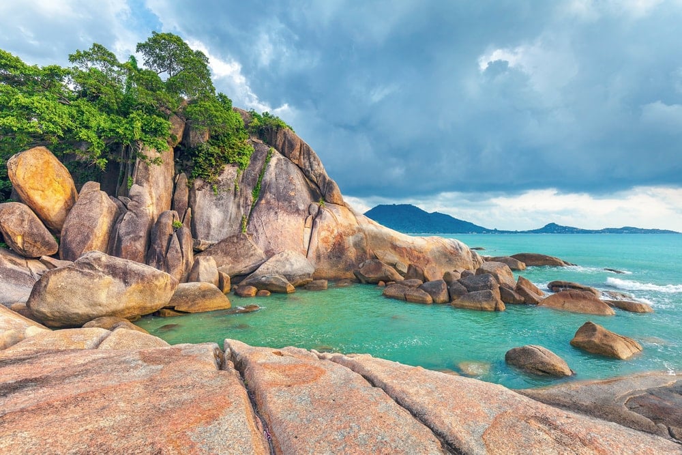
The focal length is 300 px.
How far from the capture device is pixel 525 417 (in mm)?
4070

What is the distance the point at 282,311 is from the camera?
15375 millimetres

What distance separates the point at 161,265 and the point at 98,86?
12.3 meters

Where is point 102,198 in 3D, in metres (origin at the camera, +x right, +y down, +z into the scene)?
(-12.70, -1.56, 15.94)

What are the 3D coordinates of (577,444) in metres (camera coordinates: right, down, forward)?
(2.81, 2.58, 3.55)

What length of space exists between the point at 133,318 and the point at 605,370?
1728 cm

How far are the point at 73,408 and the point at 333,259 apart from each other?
2041 centimetres

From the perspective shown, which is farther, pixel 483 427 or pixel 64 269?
pixel 64 269

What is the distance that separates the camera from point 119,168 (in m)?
20.3

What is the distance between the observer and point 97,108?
18.1 metres

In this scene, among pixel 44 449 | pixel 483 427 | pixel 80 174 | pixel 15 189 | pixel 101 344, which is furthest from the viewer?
pixel 80 174

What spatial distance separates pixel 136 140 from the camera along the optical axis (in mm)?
18578

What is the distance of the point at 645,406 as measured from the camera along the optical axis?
21.6 ft

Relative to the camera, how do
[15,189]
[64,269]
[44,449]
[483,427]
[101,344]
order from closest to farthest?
[44,449], [483,427], [101,344], [64,269], [15,189]

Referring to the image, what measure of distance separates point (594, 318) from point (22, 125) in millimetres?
29238

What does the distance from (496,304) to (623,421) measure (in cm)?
1072

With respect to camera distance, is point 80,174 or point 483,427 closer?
point 483,427

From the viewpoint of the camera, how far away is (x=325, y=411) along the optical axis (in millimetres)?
3945

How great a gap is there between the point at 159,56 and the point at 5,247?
17.9 m

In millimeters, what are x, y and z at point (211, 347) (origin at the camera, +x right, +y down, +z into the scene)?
(-2787, 2574, 6418)

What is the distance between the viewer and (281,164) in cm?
2538

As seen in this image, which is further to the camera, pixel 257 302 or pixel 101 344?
pixel 257 302

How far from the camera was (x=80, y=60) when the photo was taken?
19.0 m
